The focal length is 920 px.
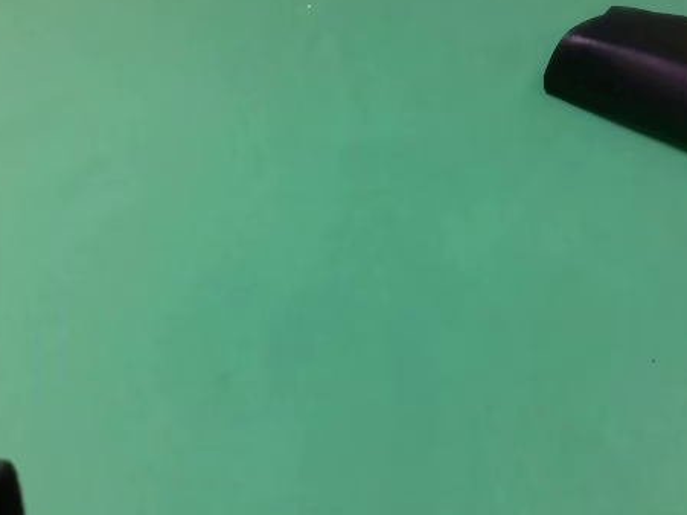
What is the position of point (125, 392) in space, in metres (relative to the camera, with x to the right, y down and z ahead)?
(-0.088, 0.055, 0.378)

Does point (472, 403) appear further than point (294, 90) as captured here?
No

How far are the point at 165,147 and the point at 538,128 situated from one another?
0.599 feet

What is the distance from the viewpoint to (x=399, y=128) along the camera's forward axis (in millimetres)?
458

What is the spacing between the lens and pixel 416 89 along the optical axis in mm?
473

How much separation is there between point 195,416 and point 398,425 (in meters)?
0.08

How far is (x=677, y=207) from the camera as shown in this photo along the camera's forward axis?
430mm

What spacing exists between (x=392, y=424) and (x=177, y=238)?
13.2 cm

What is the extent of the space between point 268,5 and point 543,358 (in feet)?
0.82

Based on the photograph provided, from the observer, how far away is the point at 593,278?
40.9cm

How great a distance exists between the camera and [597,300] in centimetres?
40.2

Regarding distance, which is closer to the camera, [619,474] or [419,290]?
[619,474]

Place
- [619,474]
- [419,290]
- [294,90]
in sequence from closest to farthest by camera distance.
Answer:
1. [619,474]
2. [419,290]
3. [294,90]

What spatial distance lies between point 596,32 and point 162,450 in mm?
275

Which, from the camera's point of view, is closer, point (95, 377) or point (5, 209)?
point (95, 377)

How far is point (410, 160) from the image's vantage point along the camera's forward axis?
447 millimetres

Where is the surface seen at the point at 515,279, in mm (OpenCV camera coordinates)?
(76, 10, 408)

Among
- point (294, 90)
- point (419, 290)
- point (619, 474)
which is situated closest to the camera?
point (619, 474)

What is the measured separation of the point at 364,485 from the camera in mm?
355

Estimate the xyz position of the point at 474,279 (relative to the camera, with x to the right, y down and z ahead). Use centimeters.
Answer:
(5.8, 1.0, 40.8)

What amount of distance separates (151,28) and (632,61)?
24.6cm

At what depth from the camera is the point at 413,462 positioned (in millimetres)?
360

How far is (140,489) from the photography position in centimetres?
35.5
